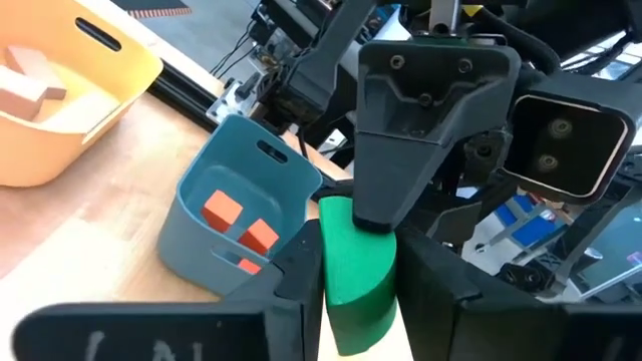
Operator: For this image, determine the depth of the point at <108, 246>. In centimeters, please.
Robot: approximately 24.9 cm
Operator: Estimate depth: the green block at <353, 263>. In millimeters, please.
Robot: approximately 86 mm
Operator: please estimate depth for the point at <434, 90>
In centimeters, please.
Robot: approximately 12.6 cm
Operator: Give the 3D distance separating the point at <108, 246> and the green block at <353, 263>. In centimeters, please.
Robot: approximately 24.0 cm
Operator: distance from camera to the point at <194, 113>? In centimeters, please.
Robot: approximately 41.9 cm
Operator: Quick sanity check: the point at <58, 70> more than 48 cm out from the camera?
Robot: no
